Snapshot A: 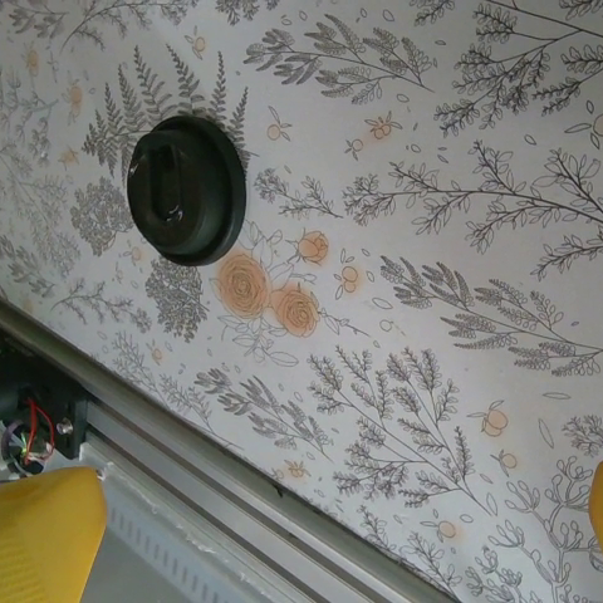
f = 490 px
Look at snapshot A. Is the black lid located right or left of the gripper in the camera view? Left
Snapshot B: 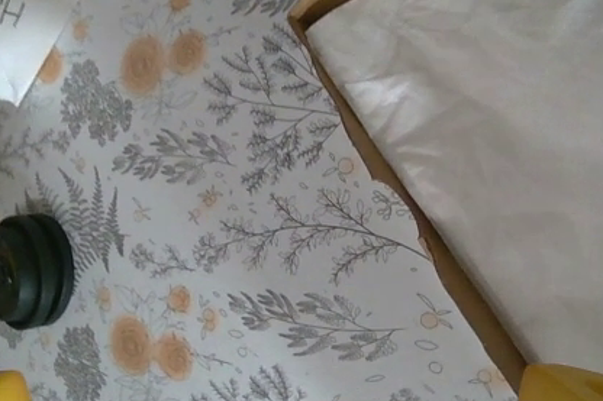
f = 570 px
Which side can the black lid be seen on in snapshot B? Left
